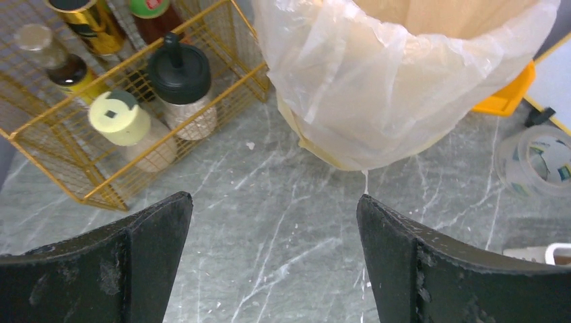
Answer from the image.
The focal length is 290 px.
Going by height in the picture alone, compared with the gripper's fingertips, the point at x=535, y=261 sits lower.
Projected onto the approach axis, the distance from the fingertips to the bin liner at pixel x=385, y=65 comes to 4.5 inches.
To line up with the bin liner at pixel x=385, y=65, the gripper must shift right.
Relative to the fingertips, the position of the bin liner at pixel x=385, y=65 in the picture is higher.
